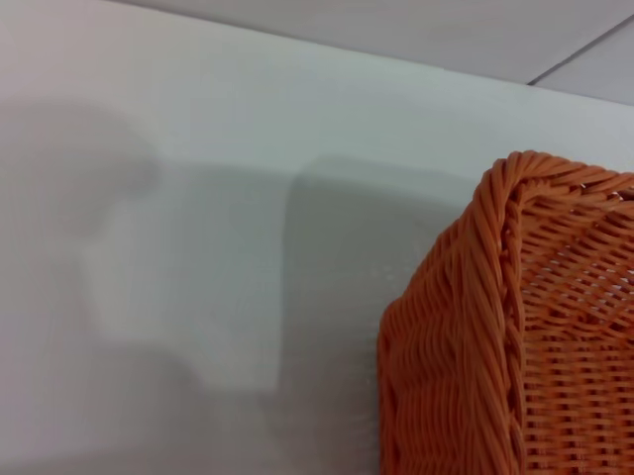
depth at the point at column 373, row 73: 32.6cm
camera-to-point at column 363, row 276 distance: 29.8cm
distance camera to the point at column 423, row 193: 32.9cm
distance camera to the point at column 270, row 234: 28.3cm
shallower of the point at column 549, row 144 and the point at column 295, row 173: The point at column 295, row 173
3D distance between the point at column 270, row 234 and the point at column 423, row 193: 9.5cm
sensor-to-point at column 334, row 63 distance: 31.4cm
